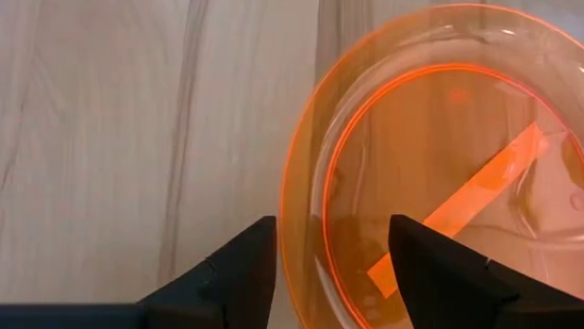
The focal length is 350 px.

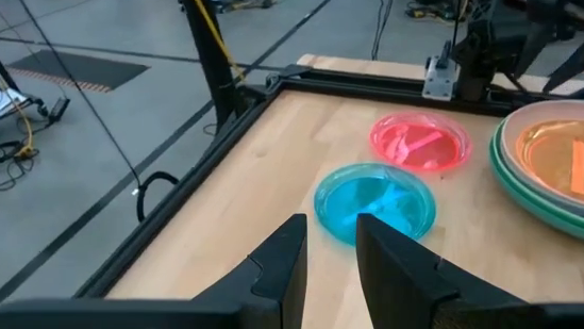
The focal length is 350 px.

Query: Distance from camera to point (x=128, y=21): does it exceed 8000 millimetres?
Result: No.
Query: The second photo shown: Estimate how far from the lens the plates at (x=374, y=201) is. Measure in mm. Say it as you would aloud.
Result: Four hundred seventy-one millimetres.
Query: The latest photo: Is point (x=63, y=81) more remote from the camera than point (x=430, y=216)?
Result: Yes.
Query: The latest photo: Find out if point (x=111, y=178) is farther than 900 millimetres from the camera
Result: Yes.
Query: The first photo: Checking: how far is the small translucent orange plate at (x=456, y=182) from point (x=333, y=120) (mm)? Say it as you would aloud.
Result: Fifty-two millimetres.
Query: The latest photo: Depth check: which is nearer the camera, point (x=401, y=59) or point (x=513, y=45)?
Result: Point (x=513, y=45).
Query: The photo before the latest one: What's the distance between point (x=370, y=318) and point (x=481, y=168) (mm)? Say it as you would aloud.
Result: Sixty-nine millimetres.
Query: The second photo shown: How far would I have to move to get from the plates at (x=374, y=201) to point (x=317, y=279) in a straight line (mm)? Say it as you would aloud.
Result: One hundred forty-five millimetres.
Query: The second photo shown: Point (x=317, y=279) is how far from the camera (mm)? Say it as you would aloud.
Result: Three hundred eighty-four millimetres.
